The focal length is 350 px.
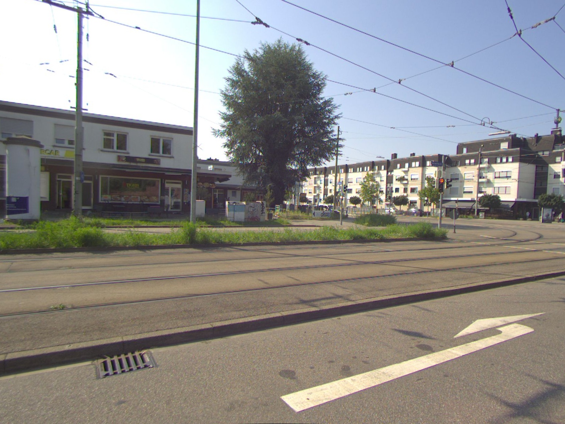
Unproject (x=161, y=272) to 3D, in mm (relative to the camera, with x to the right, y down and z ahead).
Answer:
(-2427, 1162, 6944)

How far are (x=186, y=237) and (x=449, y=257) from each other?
8.13m

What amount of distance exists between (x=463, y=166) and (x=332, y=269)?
7341cm

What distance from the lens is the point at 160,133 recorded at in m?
26.9

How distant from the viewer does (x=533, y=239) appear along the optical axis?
58.6 feet

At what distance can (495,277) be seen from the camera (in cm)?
760

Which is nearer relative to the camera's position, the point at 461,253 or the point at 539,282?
the point at 539,282

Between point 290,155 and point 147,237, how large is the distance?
29.0m

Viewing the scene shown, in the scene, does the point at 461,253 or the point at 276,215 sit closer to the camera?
the point at 461,253

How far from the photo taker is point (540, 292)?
667 centimetres

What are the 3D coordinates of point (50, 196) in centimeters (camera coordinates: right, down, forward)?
(-1684, -107, 2511)

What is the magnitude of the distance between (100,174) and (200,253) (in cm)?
2100

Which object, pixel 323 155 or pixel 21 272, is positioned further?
pixel 323 155

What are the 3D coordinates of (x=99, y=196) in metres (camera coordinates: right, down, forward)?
(-14.10, -1.15, 26.68)

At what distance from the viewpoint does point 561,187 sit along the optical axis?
62.5 meters

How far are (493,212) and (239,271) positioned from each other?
66.4 m

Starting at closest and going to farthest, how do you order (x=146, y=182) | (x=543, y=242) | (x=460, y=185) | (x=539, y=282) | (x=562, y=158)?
(x=539, y=282)
(x=543, y=242)
(x=146, y=182)
(x=562, y=158)
(x=460, y=185)

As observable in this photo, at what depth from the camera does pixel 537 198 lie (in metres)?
60.6

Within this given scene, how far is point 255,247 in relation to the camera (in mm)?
11299

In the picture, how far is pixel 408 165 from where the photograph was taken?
78.9 m

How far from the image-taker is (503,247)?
13.7m

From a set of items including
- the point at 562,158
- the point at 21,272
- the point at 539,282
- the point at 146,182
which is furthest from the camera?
the point at 562,158

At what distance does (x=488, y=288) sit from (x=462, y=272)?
124cm
